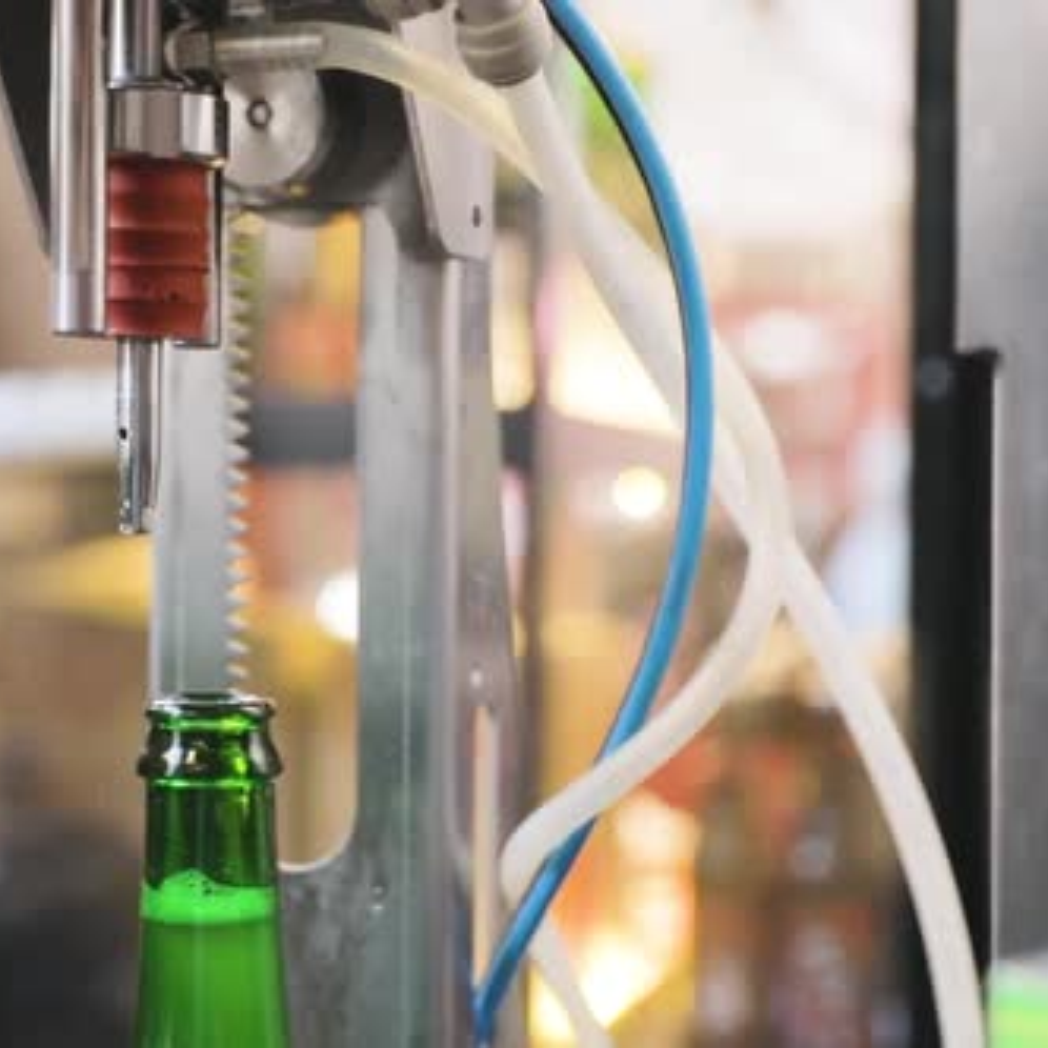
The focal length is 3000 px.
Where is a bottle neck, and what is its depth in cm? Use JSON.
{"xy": [209, 793], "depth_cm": 63.5}
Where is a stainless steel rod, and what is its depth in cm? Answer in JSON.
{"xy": [137, 430], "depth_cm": 61.0}
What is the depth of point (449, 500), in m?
0.683
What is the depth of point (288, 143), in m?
0.655
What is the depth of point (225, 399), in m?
0.703
